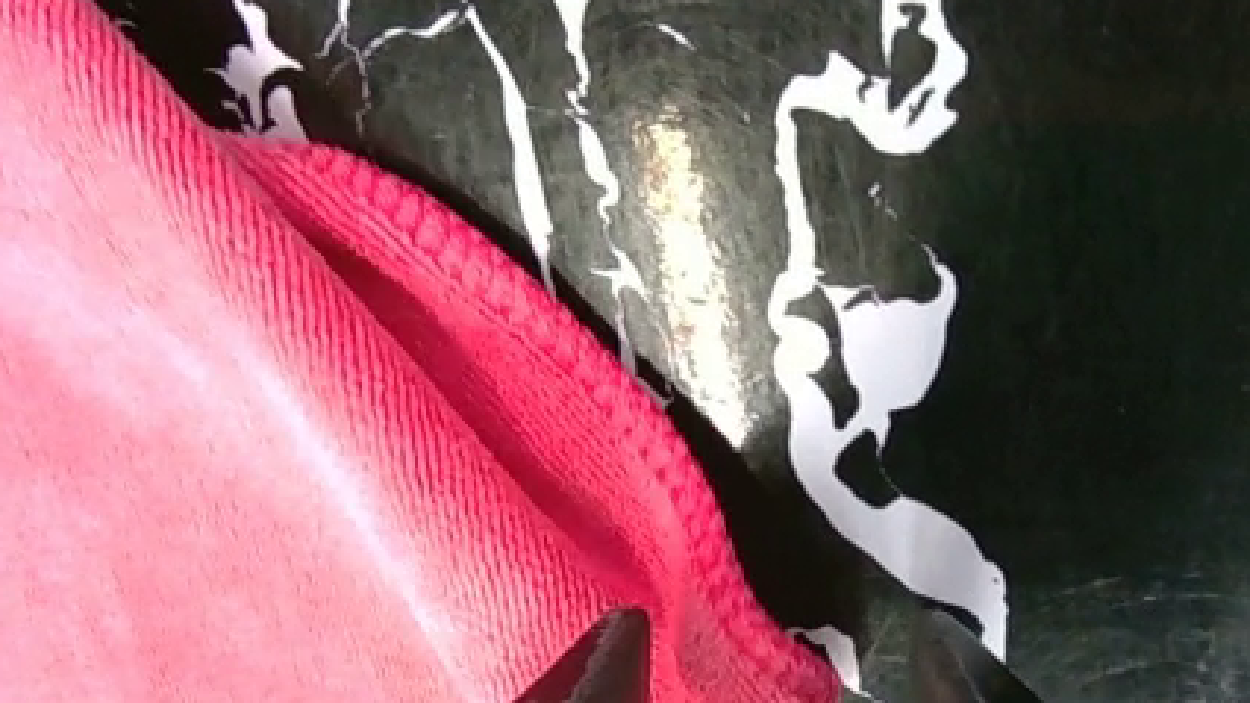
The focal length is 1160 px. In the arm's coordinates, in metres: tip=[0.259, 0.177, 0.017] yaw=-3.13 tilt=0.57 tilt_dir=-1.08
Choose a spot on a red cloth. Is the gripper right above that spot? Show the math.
Red cloth: pixel (239, 480)
Where the gripper would land: (777, 642)
Gap right in the picture ≈ -0.075 m
Gap up in the picture ≈ 0.018 m
Picture right, in the arm's axes = (cos(yaw), sin(yaw)) = (cos(-3.13), sin(-3.13)) = (-1.000, -0.012)
Picture up, in the arm's axes = (-sin(yaw), cos(yaw)) = (0.012, -1.000)
Move = gap right × picture right + gap up × picture up = -0.075 × (-1.000, -0.012) + 0.018 × (0.012, -1.000) = (0.075, -0.017) m
Target = tip + move = (0.259, 0.177) + (0.075, -0.017) = (0.334, 0.160) m
Distance to move = √(0.075² + (-0.017)²) = 0.077 m
Lined up (within 0.02 m)? 0.077 ≥ 0.02, so no
